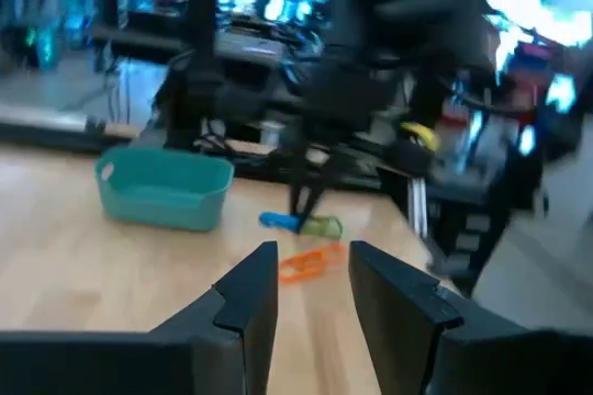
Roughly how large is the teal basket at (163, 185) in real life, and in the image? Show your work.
True size ≈ 13.9 cm
Opposite edges: (97, 178), (224, 196)
Apparent size = √((224 − 97)² + (196 − 178)²) = 128 px
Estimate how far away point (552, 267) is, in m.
2.08
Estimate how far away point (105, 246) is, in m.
0.38
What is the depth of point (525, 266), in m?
2.03
